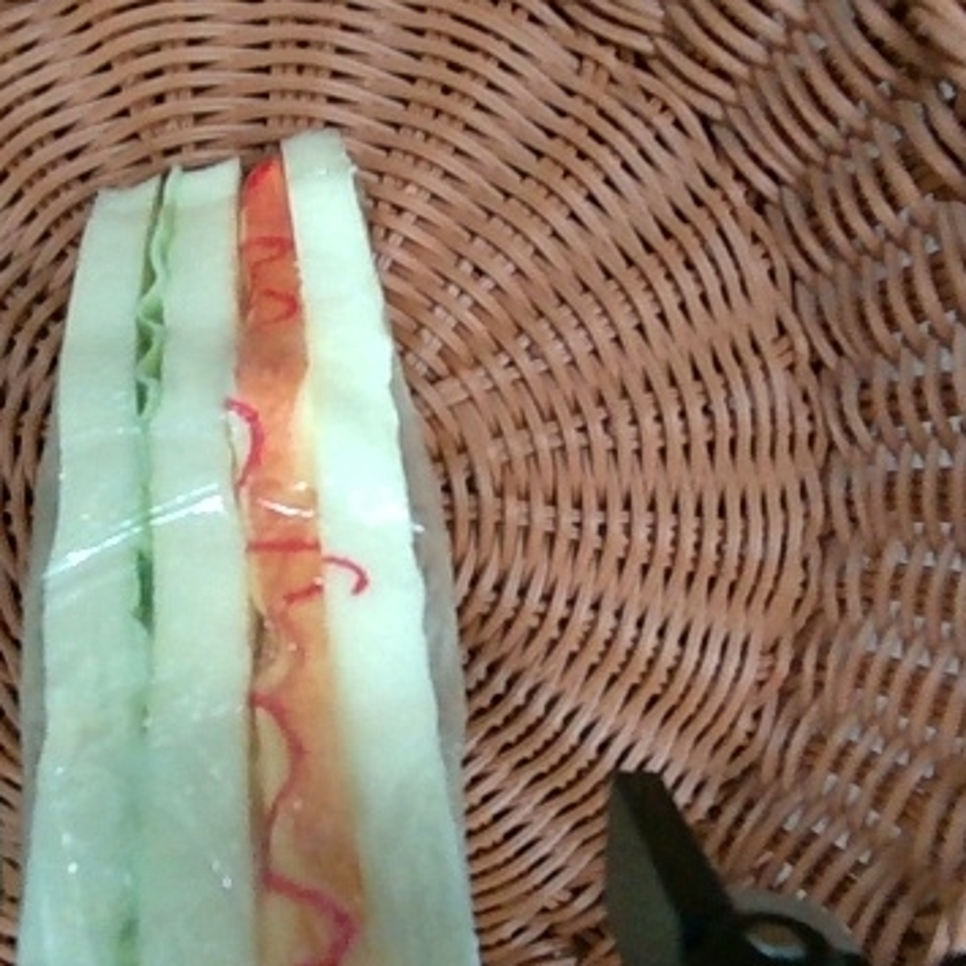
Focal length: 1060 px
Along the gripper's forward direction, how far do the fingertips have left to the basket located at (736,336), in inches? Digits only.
2.2
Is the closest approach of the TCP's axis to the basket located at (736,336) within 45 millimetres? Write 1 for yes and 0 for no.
0
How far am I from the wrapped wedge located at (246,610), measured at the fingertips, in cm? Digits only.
4.6
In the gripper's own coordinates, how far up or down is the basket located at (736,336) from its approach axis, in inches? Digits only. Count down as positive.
-2.7
